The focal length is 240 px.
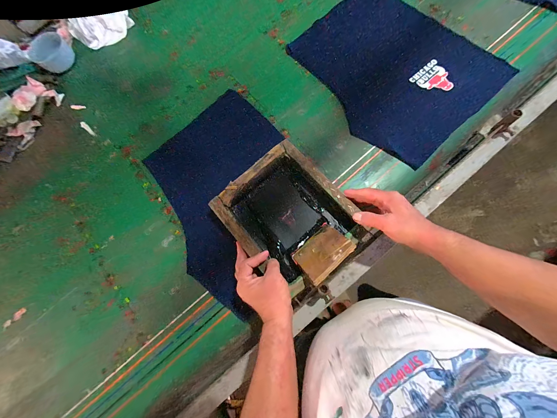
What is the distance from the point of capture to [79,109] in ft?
2.329

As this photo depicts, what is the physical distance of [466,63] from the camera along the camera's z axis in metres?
0.570

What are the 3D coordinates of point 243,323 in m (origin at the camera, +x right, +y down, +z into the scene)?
(-0.075, 0.245, 0.521)

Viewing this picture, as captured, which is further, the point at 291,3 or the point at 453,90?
the point at 291,3

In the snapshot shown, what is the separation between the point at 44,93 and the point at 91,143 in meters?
0.228

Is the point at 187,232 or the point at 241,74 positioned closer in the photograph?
the point at 187,232

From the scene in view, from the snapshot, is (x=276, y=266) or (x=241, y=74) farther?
(x=241, y=74)

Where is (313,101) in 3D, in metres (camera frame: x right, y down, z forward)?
(0.090, -0.278, 0.626)

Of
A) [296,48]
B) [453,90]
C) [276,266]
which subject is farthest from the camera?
[296,48]

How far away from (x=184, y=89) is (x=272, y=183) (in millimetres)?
402

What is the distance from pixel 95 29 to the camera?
74.6 cm

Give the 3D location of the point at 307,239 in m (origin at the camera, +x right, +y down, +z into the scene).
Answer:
(0.061, 0.065, 0.514)

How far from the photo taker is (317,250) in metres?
0.468

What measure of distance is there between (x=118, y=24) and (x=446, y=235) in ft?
3.407

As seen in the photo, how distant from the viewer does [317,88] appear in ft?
2.068

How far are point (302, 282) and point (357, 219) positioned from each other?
0.156 m

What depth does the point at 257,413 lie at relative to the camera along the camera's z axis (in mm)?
353

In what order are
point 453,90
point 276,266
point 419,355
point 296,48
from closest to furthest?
point 419,355, point 276,266, point 453,90, point 296,48

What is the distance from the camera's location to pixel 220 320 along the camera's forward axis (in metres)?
0.547

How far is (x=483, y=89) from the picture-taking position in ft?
1.828

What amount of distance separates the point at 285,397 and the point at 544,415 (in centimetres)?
30.2

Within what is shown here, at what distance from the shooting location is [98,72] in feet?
2.389

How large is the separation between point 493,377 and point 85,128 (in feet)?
3.138
